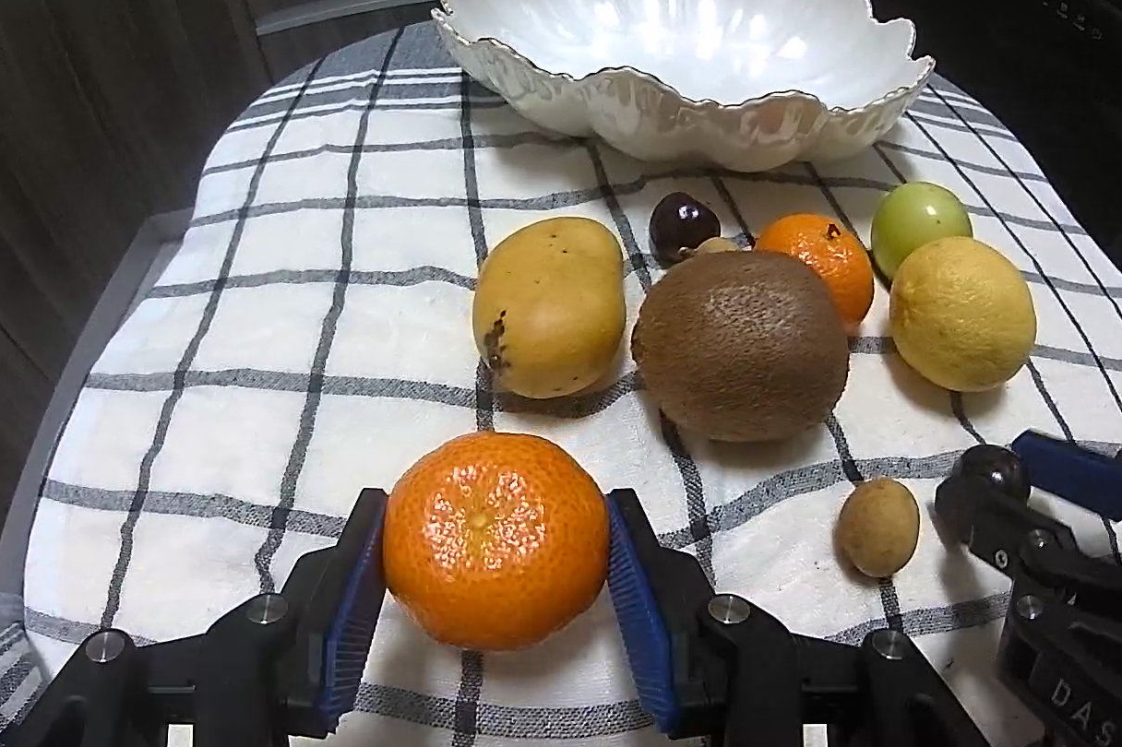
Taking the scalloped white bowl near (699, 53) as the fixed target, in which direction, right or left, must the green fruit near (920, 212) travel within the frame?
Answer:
Left.
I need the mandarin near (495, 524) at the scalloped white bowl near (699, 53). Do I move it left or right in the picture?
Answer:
Right.
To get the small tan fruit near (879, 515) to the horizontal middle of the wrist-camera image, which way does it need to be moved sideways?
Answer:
Left.
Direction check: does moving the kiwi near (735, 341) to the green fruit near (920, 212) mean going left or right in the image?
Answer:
Right.
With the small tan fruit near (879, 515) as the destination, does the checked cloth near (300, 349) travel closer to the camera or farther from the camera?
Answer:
Closer.
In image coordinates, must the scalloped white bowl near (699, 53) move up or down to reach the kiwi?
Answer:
Down.
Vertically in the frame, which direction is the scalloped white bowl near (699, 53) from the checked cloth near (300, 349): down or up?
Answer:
Up.
